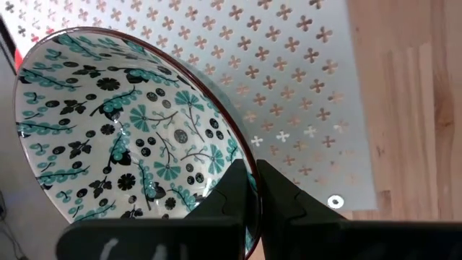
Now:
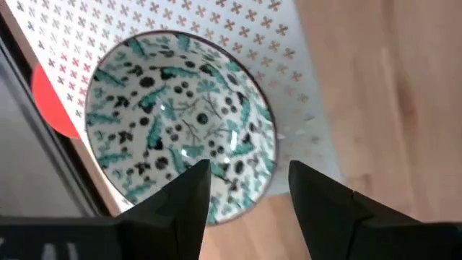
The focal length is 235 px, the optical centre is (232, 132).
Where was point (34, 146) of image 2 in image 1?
hidden
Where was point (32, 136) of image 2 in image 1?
hidden
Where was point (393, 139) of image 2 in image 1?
[422, 154]
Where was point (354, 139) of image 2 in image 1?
[377, 149]
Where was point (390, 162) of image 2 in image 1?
[416, 179]
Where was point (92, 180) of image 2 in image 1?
hidden
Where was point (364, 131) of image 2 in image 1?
[389, 141]
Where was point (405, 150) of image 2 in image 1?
[435, 167]
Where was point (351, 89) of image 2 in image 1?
[379, 92]
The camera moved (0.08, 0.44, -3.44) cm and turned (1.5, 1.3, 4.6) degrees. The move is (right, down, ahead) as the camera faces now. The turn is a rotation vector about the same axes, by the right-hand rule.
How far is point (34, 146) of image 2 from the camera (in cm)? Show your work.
Same point in image 1: hidden, so can't triangulate
Depth ≈ 42.2 cm
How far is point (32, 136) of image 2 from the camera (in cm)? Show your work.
Same point in image 1: hidden, so can't triangulate
Depth ≈ 41.5 cm
